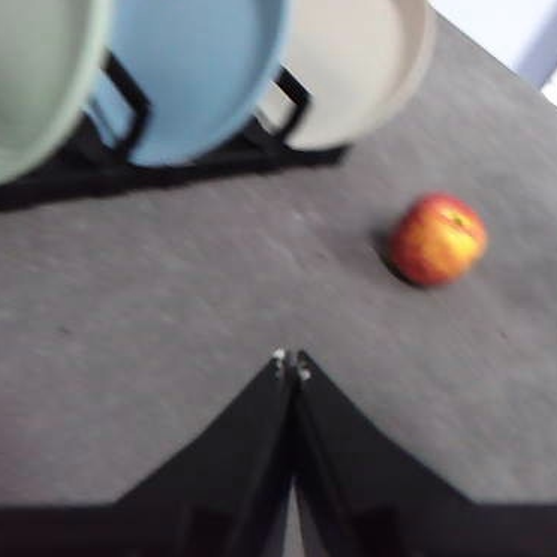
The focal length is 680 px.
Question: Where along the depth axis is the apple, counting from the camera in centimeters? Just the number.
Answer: 53.4

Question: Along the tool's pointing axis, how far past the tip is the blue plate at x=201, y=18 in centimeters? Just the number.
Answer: 43.1

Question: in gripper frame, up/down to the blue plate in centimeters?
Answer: up: 4.6

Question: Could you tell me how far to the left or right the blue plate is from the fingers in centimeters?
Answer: left: 6.9

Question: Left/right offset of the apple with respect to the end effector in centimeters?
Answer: right: 11.5

